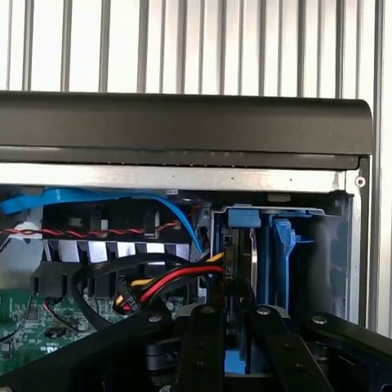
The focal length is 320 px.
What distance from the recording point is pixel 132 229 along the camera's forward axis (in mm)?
214

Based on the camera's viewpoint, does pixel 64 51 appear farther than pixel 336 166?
Yes

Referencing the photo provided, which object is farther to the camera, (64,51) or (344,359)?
(64,51)

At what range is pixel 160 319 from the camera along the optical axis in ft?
0.328

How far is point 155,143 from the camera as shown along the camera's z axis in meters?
0.154

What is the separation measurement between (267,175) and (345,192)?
0.040 m

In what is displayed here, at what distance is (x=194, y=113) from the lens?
0.507 ft

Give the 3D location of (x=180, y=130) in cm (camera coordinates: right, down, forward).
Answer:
(-0.7, -3.1, 15.4)

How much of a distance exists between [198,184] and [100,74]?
0.239 metres

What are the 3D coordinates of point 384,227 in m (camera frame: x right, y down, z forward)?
(0.195, 0.033, 0.323)

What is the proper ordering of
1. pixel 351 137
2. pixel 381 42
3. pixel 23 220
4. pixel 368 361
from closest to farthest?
1. pixel 368 361
2. pixel 351 137
3. pixel 23 220
4. pixel 381 42

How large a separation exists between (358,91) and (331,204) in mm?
219

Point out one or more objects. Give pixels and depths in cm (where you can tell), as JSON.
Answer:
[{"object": "blue cable", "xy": [88, 196]}, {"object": "disk", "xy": [242, 249], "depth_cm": 17.2}]

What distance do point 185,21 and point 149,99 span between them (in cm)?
22.4

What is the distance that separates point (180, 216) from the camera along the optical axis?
0.209m

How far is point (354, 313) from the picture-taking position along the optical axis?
0.152 m

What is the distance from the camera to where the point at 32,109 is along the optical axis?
0.157 metres

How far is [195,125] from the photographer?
0.154m
